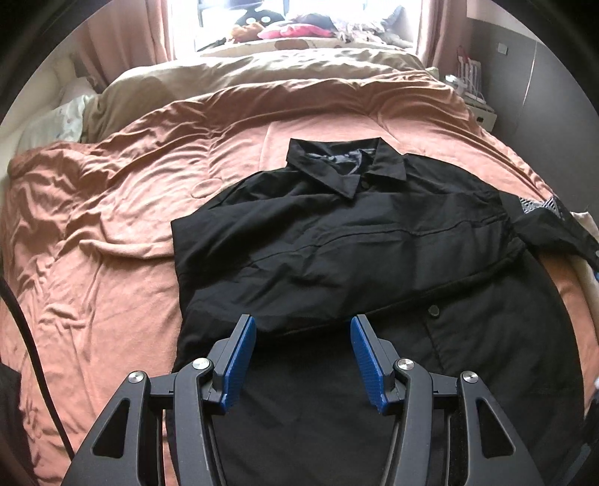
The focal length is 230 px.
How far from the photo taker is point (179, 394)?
58 millimetres

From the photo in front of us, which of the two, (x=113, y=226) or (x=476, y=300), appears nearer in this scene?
(x=476, y=300)

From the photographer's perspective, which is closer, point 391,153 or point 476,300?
point 476,300

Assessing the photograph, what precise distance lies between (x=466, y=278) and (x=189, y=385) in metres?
0.251

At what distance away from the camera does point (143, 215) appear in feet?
1.042

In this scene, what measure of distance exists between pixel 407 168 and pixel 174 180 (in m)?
0.409

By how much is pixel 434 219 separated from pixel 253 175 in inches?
9.84

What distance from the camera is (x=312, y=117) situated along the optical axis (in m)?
0.473

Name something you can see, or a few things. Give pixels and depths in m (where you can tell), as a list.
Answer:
- window [299, 14]
- collar [344, 164]: 0.337 m
- rust-coloured duvet [112, 232]: 0.294 m
- black shirt [337, 239]: 0.226 m
- beige cover [239, 78]: 0.583 m

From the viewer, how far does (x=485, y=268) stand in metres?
0.198

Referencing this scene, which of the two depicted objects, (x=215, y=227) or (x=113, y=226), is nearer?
(x=215, y=227)

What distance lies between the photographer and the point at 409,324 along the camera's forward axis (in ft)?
0.617

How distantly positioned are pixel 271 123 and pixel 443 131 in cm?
43.4

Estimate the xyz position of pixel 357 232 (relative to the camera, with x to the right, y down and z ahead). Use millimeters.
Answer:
(58, -27, 229)

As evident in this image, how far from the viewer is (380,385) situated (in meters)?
0.068

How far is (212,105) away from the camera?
458 mm

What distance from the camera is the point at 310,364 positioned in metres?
0.174

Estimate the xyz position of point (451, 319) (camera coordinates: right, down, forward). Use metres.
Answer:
(0.146, 0.059, 0.185)
